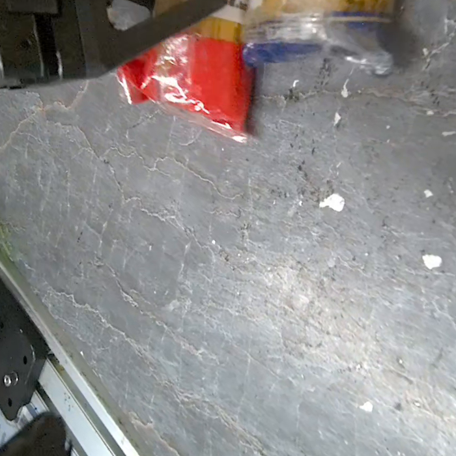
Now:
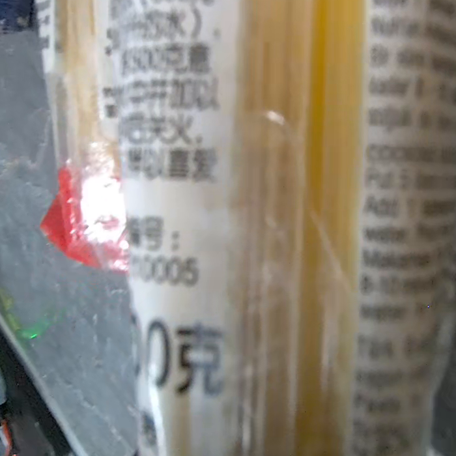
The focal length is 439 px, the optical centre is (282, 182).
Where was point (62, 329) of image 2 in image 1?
[64, 243]
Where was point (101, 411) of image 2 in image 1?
[93, 306]
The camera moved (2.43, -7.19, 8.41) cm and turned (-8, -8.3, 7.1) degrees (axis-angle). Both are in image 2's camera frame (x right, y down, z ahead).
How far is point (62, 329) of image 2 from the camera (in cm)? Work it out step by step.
Same point in image 1: (64, 243)
Lens distortion: small, but non-square pixels can throw off triangulation
Depth by eye ≈ 26.7 cm
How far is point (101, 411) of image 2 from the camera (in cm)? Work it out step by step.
Same point in image 1: (93, 306)
Lens distortion: small, but non-square pixels can throw off triangulation
Depth by eye ≈ 25.0 cm
